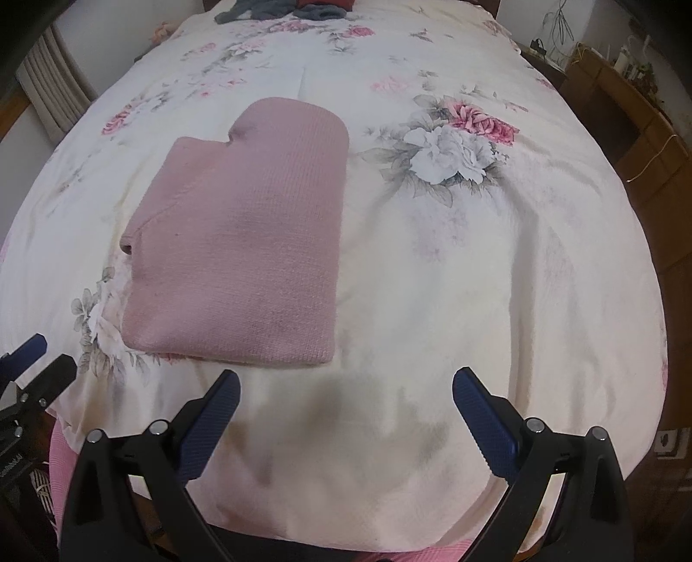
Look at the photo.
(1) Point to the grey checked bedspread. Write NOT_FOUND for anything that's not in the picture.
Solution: NOT_FOUND
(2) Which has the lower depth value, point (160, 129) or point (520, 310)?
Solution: Point (520, 310)
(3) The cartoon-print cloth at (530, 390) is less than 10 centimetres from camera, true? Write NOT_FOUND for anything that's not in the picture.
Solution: NOT_FOUND
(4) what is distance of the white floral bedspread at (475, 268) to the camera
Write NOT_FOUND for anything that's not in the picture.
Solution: 23.8 centimetres
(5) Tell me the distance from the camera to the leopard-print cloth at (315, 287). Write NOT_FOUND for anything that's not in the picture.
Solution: NOT_FOUND
